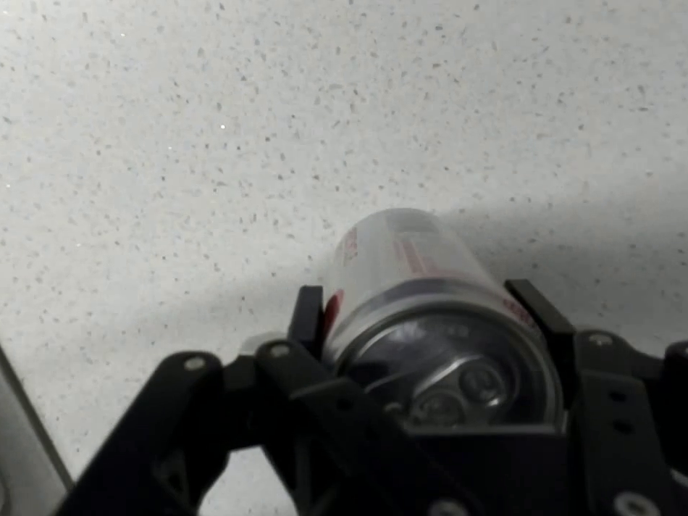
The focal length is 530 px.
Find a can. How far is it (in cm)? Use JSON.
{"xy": [435, 339], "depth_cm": 12.7}
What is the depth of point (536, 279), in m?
0.27
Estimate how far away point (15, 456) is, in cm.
31.4
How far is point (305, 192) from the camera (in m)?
0.26
